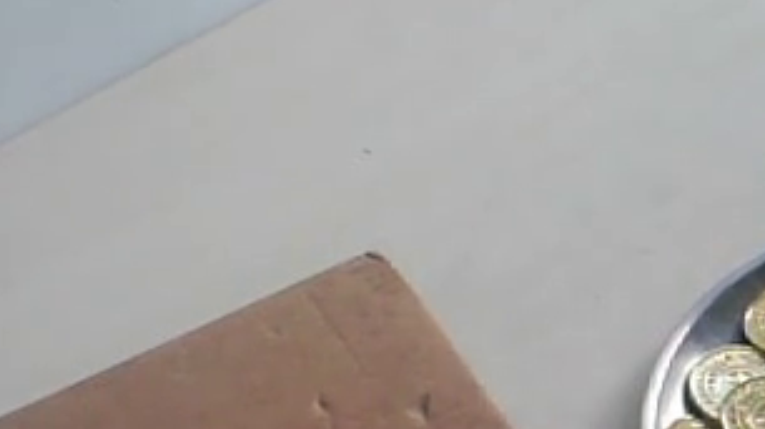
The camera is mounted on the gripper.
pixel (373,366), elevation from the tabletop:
11 cm
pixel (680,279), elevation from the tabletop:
0 cm
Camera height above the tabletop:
34 cm
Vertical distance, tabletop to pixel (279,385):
11 cm
